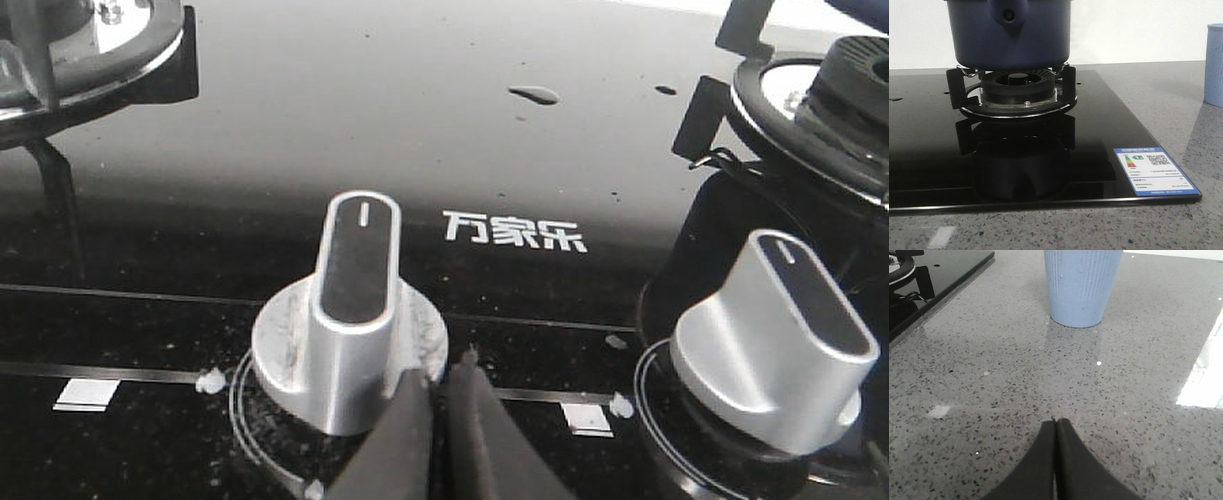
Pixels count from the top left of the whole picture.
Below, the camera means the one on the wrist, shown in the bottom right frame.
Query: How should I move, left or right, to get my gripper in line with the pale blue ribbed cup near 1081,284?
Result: right
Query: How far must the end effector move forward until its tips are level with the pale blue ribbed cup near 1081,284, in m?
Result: approximately 0.136m
